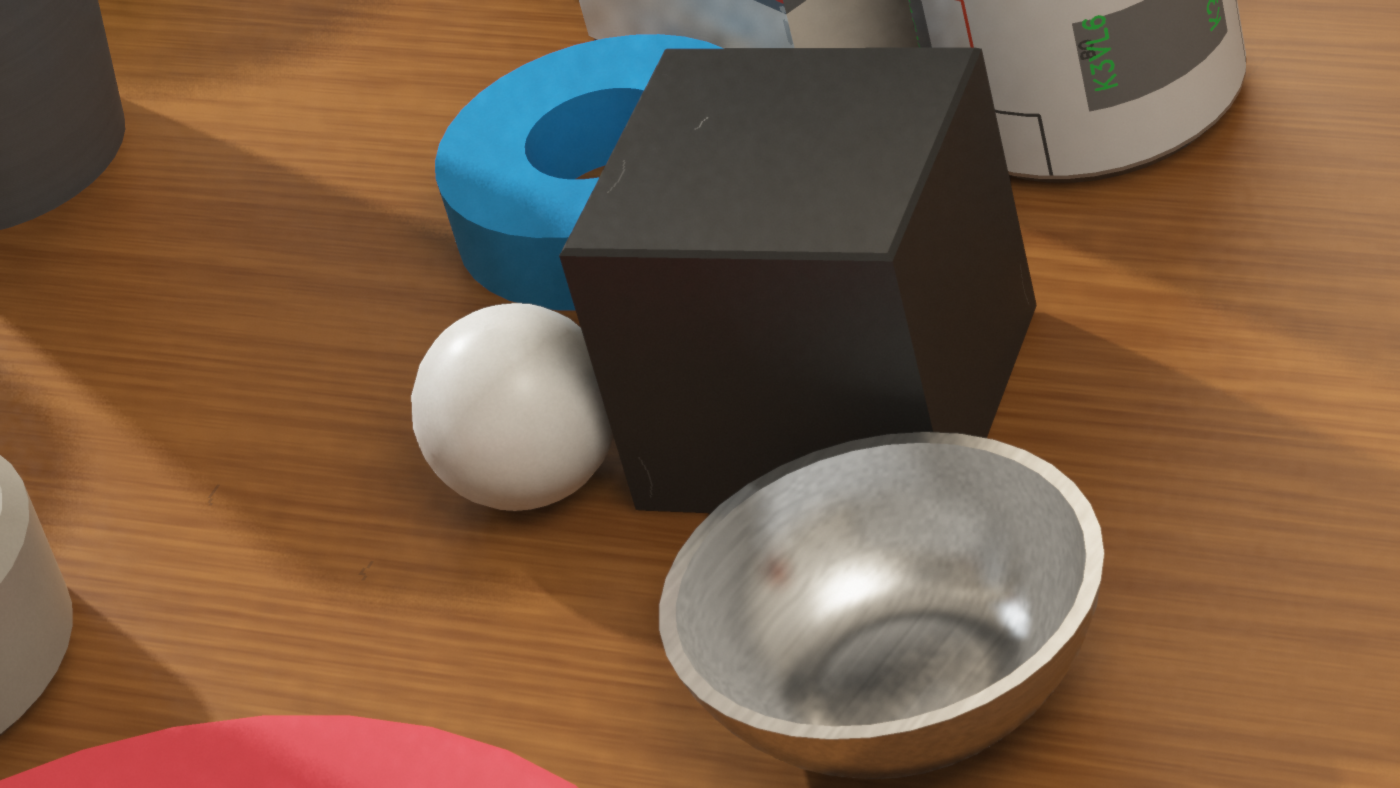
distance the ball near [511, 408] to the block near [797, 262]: 7 centimetres
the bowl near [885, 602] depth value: 76 centimetres
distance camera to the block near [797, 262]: 74 centimetres
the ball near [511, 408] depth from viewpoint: 78 centimetres
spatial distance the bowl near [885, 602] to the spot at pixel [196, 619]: 14 centimetres
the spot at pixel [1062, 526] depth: 73 centimetres
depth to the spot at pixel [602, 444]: 79 centimetres
